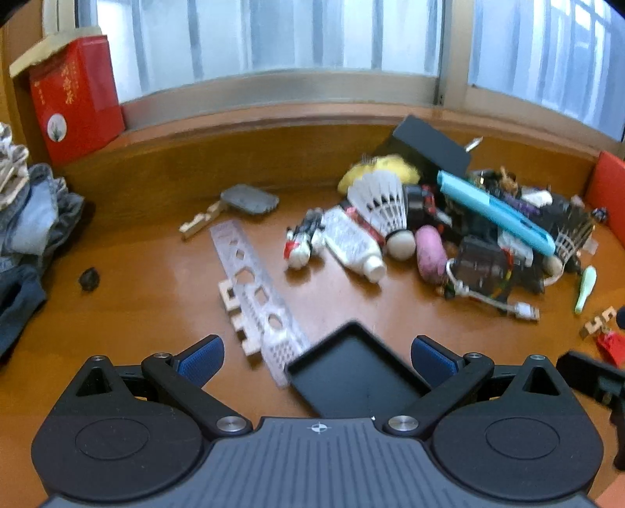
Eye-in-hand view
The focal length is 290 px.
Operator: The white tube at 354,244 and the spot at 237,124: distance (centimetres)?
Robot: ~22.2 centimetres
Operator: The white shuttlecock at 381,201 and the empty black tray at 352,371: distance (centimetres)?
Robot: ~16.8 centimetres
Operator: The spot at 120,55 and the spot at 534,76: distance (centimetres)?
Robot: ~98.6 centimetres
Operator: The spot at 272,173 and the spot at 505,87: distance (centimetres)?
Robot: ~62.9 centimetres
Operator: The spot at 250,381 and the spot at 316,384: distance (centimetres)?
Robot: ~4.3 centimetres
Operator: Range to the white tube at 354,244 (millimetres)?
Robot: ~265 millimetres
